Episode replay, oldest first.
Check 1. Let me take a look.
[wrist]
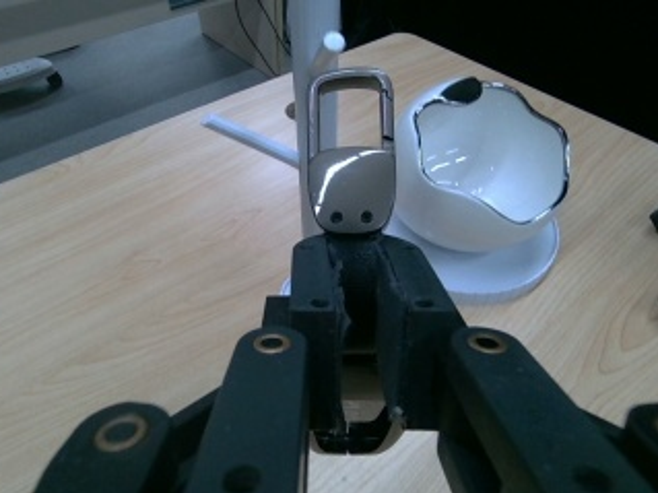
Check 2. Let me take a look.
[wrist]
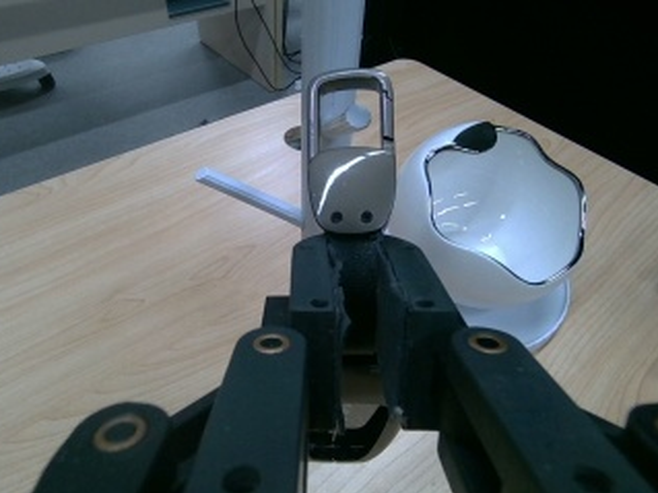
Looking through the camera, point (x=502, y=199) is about 14in away.
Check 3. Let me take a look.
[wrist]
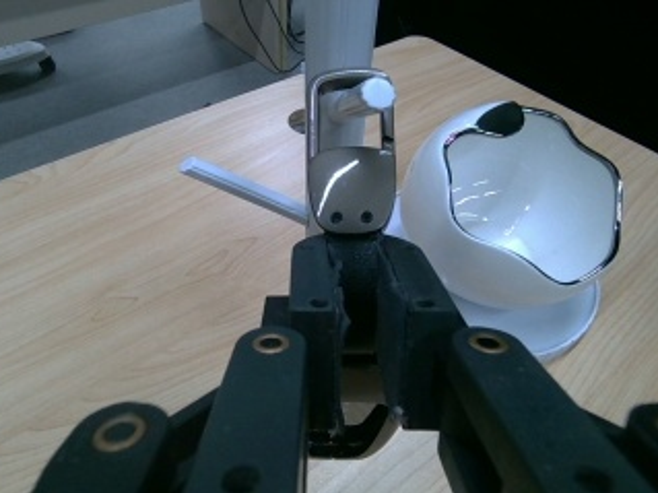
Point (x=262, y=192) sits 6in from the camera.
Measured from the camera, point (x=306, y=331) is 3in away.
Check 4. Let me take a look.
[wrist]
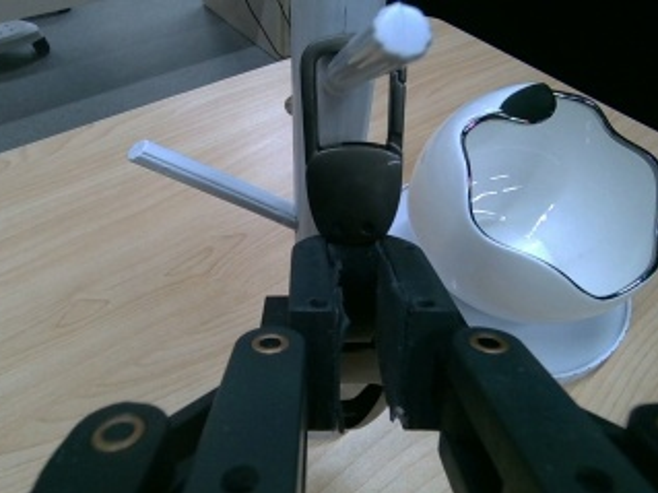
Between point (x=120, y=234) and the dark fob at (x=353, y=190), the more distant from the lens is point (x=120, y=234).
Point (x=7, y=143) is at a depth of 49in.
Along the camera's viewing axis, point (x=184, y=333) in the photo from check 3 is 11in out.
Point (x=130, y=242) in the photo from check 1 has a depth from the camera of 15in.
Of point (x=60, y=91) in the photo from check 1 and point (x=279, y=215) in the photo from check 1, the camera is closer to point (x=279, y=215) in the photo from check 1.
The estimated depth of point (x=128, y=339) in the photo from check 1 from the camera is 12in.
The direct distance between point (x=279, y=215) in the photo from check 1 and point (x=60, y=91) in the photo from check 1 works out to 66in.
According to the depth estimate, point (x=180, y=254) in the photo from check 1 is 14in from the camera.
